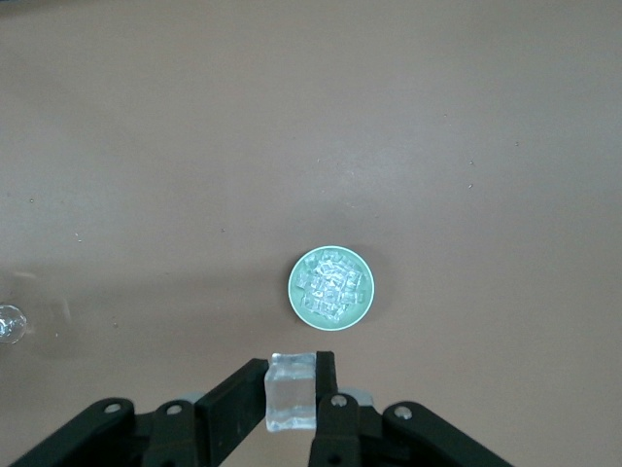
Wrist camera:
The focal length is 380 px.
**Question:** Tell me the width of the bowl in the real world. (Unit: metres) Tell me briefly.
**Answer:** About 0.136 meters.

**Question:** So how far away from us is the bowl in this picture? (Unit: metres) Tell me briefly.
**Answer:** Somewhere near 0.594 meters.

